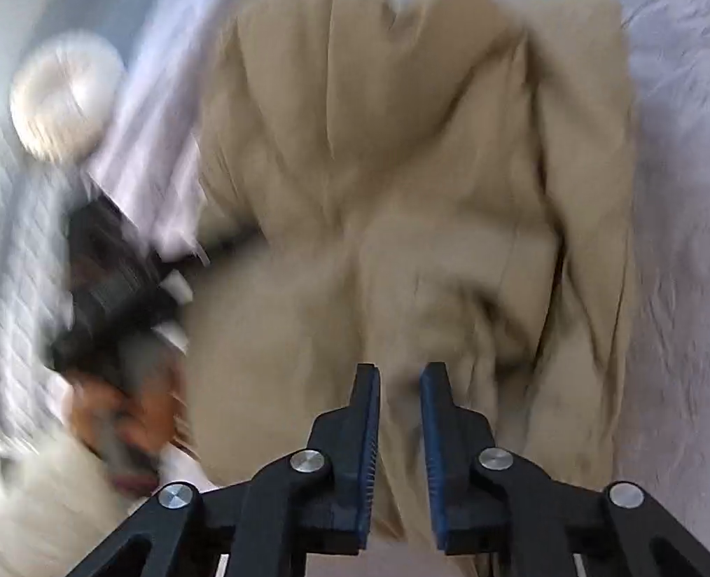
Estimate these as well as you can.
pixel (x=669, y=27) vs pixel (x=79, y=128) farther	pixel (x=79, y=128)
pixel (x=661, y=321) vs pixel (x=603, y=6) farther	pixel (x=661, y=321)
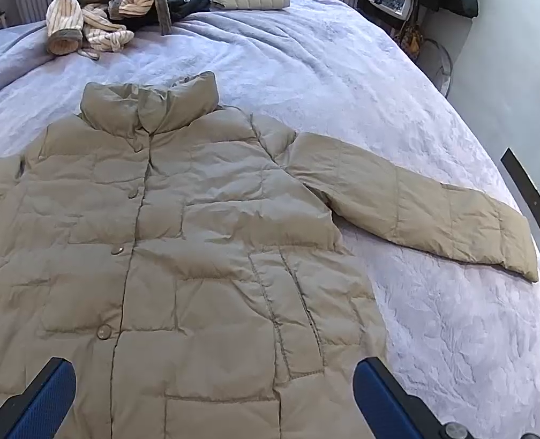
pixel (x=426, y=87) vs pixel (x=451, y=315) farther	pixel (x=426, y=87)
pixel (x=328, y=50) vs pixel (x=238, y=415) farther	pixel (x=328, y=50)
